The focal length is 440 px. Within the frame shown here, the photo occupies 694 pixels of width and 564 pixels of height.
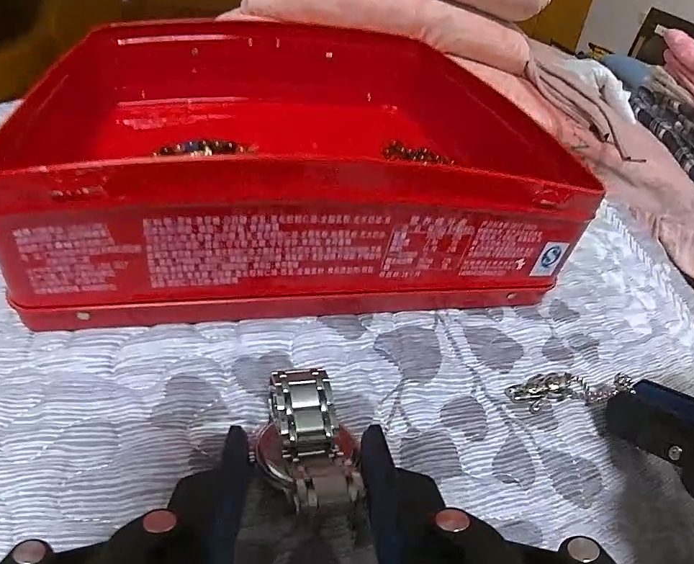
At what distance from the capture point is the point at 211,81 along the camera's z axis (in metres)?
0.298

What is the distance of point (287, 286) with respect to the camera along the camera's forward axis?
6.12 inches

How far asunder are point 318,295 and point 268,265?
0.025 metres

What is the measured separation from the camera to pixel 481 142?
0.868ft

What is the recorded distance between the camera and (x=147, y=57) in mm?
269

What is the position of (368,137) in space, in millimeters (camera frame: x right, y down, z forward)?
(17, -105, 309)

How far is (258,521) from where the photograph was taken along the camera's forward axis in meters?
0.109

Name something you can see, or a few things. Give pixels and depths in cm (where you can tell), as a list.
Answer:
- chain (557, 392)
- silver metal watch (309, 446): 11.2 cm
- open red tin box (284, 179): 12.4 cm

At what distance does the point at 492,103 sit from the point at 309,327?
0.183 metres

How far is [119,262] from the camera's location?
12.8 centimetres

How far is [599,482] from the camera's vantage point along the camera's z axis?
139 mm

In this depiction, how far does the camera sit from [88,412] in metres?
0.119

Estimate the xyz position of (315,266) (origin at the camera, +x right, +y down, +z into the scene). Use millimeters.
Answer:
(-11, -5, 152)

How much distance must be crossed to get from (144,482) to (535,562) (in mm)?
104

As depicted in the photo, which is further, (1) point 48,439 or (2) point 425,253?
(2) point 425,253

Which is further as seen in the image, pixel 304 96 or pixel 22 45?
pixel 22 45

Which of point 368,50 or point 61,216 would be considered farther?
point 368,50

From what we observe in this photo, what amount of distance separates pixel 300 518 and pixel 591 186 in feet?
0.591
